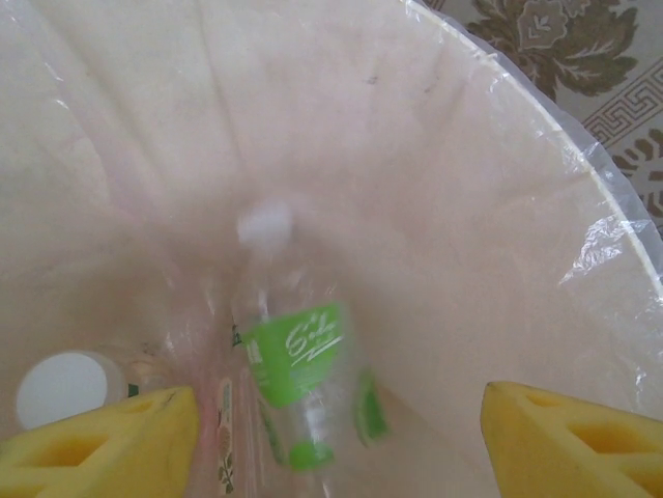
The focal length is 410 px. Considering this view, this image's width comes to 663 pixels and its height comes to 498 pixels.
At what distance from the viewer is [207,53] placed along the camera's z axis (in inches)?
5.89

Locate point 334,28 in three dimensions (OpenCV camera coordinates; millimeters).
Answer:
(0, -74, 135)

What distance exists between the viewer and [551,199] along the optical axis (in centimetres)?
12.4

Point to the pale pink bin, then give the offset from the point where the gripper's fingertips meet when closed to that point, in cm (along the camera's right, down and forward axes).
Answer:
[466,156], offset (4.6, -6.8, 4.9)

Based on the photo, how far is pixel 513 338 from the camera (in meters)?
0.152

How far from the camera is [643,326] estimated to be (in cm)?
10.5

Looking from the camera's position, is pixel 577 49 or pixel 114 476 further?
pixel 577 49

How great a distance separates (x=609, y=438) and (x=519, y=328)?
8.0 centimetres

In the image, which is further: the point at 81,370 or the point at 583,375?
the point at 81,370

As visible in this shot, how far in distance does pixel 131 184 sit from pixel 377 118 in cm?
13.2

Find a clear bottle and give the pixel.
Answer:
(295,363)

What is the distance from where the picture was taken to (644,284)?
105 mm

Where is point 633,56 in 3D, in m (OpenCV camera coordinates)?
(0.100, -0.064, 0.133)

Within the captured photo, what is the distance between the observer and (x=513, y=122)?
0.409 feet

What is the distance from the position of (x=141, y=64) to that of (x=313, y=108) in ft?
0.220

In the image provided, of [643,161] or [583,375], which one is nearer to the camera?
[583,375]

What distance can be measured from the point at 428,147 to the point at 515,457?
0.109 m

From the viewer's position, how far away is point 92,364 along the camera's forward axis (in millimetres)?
190

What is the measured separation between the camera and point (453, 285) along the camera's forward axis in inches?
7.06
